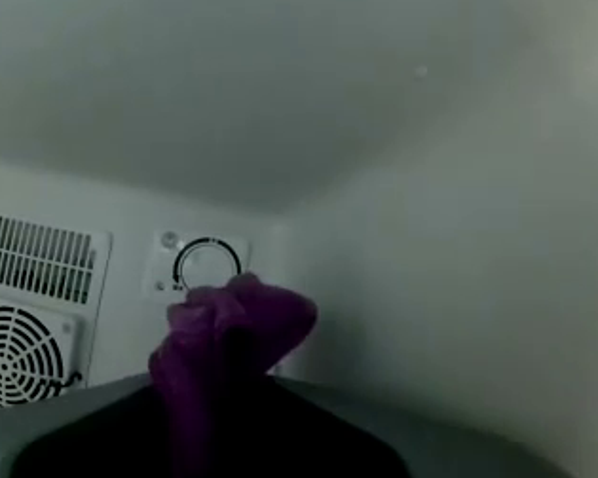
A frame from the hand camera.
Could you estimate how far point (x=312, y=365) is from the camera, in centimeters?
15 cm.
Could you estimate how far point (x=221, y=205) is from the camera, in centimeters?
18 cm.
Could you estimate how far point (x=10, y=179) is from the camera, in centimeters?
13 cm.
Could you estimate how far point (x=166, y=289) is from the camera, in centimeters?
16 cm.
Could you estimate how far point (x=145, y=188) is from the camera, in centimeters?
16 cm.
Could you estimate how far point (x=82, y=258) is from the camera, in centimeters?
15 cm.
